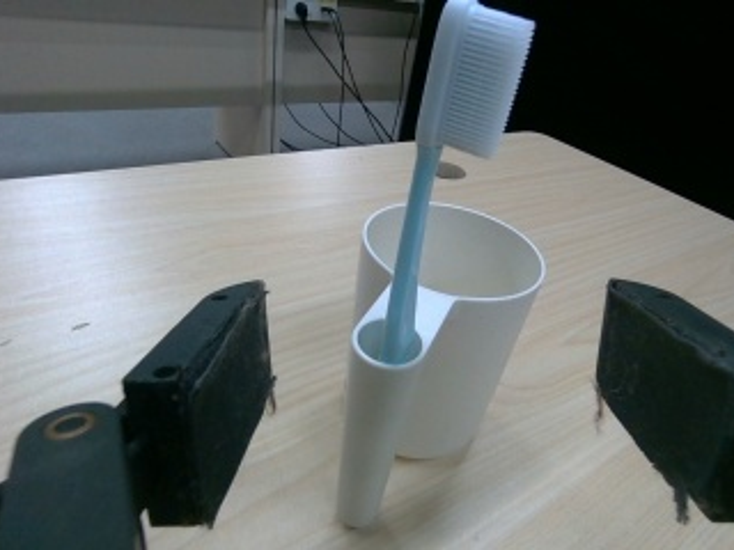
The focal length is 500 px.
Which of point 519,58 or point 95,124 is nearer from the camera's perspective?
point 519,58

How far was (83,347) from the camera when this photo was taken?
0.867ft

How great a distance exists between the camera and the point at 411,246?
12.4cm

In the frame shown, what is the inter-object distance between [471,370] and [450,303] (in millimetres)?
42

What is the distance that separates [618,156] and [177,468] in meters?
1.203

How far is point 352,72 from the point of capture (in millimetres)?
1745

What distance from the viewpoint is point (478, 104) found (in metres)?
0.096

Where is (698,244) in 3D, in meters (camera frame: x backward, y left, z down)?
(-0.467, -0.325, -0.030)

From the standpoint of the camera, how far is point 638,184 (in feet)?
1.928

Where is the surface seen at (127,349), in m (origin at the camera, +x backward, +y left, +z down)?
(-0.267, 0.124, 0.039)

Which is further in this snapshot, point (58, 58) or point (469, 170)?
point (58, 58)

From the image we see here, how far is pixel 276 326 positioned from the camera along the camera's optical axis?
29.5 cm

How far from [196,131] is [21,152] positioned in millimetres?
647

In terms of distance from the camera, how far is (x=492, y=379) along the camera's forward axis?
0.208 metres

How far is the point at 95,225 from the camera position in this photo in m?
0.360

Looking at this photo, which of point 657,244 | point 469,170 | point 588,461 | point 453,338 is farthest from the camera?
point 469,170

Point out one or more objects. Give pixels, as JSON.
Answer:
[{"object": "toothbrush holder cup", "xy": [439, 344]}]

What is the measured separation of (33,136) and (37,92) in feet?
2.834
